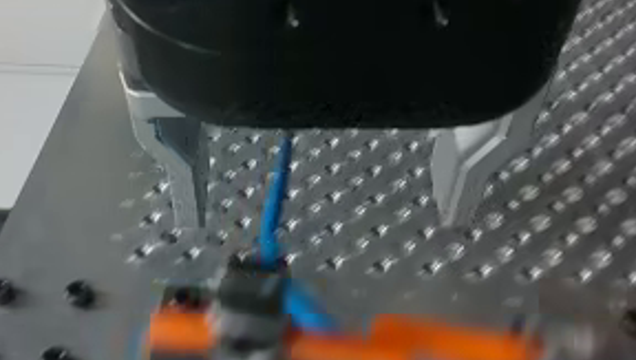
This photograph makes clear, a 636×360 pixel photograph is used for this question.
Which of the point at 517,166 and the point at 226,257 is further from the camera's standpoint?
the point at 517,166

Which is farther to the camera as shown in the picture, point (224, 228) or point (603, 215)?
point (603, 215)

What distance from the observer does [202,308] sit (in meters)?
0.252

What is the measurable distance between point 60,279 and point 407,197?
15.5cm

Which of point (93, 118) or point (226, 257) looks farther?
point (93, 118)

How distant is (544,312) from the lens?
0.269m

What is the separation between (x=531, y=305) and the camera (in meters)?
0.271

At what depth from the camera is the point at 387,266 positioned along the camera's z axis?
28.3 cm

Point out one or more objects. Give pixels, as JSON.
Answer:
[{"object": "blue cable", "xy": [272, 206]}]

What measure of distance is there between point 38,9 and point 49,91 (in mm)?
186

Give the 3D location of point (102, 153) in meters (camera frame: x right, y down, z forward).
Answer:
(-0.106, -0.013, 0.323)

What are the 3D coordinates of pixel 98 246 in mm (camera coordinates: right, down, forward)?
(-93, 28, 278)

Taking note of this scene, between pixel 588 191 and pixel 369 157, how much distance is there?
4.01 inches

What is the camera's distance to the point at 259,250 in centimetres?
28.2

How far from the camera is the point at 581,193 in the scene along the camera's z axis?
322mm

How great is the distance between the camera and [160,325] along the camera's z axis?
24.5 centimetres

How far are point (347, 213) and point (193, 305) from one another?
87 mm

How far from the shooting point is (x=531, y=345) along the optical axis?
25.6 cm
